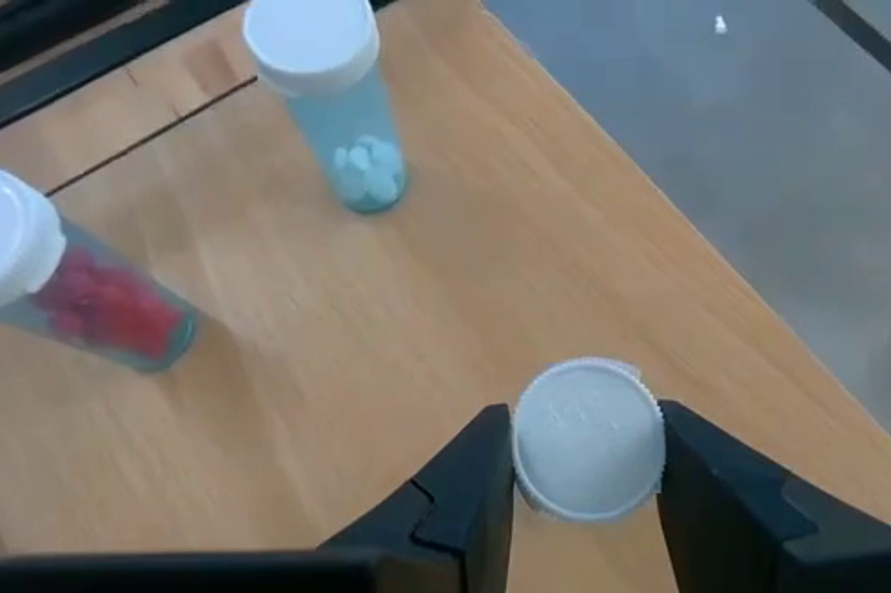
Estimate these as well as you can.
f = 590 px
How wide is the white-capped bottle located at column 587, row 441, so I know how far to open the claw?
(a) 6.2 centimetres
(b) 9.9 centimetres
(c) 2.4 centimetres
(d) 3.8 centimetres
c
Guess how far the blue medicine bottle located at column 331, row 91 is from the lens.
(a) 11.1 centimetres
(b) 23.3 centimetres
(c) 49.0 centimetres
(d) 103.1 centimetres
a
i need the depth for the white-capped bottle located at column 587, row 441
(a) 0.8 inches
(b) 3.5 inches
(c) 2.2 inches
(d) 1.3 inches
b
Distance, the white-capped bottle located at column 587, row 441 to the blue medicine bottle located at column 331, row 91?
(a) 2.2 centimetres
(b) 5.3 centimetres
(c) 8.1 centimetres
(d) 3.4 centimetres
c
